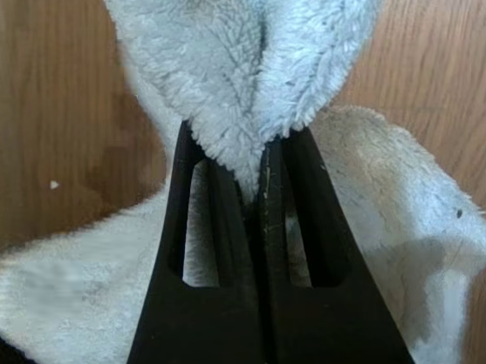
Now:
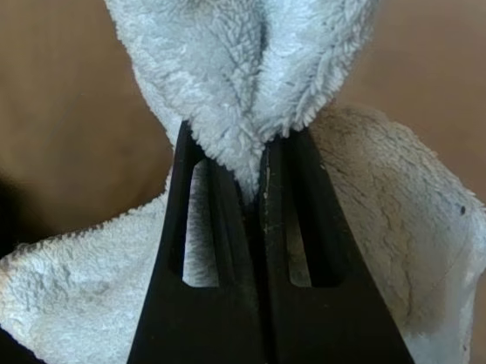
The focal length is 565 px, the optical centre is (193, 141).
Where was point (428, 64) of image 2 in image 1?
out of view
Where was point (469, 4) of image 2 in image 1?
out of view
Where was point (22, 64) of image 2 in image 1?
out of view
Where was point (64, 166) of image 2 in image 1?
out of view
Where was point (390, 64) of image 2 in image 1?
out of view
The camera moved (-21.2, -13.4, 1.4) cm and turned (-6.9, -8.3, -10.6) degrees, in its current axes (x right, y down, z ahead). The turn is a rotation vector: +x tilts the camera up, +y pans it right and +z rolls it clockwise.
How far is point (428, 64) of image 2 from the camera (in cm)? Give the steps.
Same point in image 1: out of view, so can't triangulate
Estimated depth: about 43.4 cm
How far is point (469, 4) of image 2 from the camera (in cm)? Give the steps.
Same point in image 1: out of view, so can't triangulate
Estimated depth: about 40.5 cm
